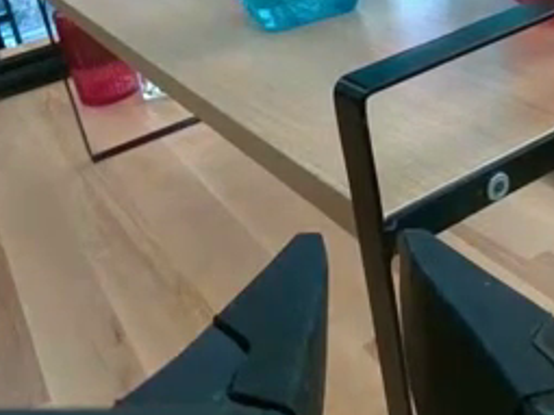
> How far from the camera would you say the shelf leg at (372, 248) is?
168 mm
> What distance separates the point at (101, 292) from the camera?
413 mm
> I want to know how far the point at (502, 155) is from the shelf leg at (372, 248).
43 mm
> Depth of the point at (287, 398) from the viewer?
61 mm
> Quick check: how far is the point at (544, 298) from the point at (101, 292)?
240 mm
